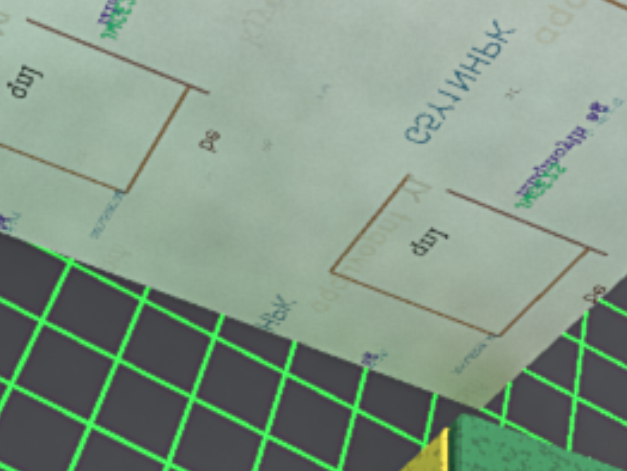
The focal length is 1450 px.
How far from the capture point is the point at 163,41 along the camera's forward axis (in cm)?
31.1

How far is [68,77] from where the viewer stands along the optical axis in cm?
32.1

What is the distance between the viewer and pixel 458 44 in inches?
12.04

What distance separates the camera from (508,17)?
0.983ft

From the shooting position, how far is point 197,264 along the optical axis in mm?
365

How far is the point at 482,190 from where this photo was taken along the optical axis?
0.34 metres
